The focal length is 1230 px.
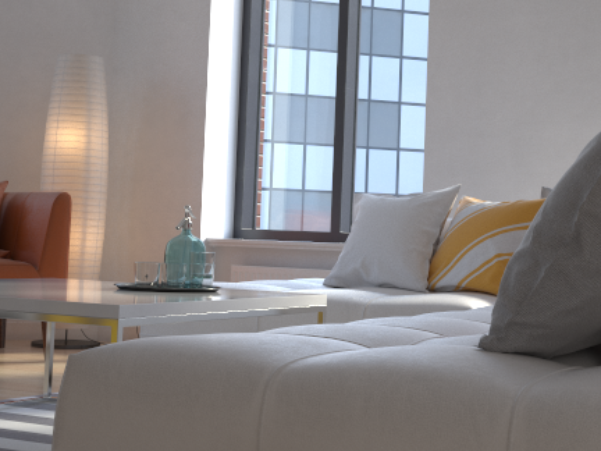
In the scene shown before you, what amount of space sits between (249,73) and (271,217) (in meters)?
0.84

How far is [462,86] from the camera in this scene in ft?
19.9

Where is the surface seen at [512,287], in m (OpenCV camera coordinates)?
(0.37, 0.11, 2.15)

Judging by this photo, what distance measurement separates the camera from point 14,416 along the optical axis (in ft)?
13.2

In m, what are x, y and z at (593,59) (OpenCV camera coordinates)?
(1.39, -0.79, 5.76)

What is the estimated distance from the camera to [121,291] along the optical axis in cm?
361

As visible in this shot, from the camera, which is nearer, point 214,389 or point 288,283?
point 214,389

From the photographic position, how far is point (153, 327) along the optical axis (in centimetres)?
467

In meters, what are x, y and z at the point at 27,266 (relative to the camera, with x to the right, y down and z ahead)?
(-1.26, 0.19, 5.76)

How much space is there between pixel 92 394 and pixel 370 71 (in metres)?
4.89

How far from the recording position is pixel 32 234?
5886 mm

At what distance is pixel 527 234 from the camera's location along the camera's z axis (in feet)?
7.19

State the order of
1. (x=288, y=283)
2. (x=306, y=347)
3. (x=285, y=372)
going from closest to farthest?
(x=285, y=372) < (x=306, y=347) < (x=288, y=283)

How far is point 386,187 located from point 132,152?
4.75 ft

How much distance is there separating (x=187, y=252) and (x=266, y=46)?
350cm

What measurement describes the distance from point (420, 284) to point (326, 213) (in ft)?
7.12

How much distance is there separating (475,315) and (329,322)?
1.09m

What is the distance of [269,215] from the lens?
7102 millimetres

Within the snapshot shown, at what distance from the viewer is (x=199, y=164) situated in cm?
678

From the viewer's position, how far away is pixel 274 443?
1.96m

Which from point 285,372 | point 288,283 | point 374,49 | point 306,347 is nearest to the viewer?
point 285,372

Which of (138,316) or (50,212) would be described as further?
(50,212)

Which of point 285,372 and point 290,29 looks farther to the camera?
point 290,29
